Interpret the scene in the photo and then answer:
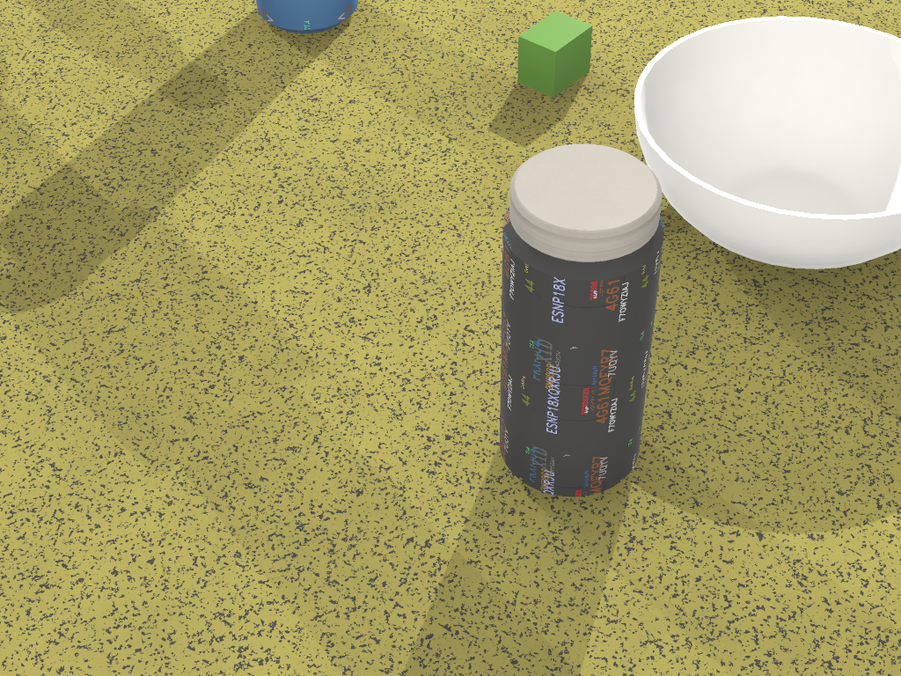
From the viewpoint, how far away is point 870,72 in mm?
758

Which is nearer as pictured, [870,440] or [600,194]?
[600,194]

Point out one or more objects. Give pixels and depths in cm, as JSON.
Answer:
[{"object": "block", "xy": [554, 54], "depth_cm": 80.6}, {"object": "jar", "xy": [577, 316], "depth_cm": 52.9}]

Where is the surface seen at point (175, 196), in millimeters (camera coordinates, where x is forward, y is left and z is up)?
(764, 149, 76)

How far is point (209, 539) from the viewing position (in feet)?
1.951

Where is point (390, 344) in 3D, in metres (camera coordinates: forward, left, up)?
(0.678, 0.029, -0.003)

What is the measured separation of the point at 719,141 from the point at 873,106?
0.083 m

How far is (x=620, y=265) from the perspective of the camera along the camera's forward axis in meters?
0.518

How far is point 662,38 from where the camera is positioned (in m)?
0.871

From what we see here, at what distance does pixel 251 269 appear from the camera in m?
0.719

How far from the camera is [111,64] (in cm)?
85.8

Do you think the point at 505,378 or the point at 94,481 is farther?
the point at 94,481

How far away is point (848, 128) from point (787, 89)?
39mm

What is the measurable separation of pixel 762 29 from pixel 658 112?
0.078m

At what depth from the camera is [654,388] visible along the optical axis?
2.147ft

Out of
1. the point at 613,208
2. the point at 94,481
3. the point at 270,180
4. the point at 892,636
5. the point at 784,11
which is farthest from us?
the point at 784,11

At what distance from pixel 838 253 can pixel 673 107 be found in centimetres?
14.0

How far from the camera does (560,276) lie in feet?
1.698
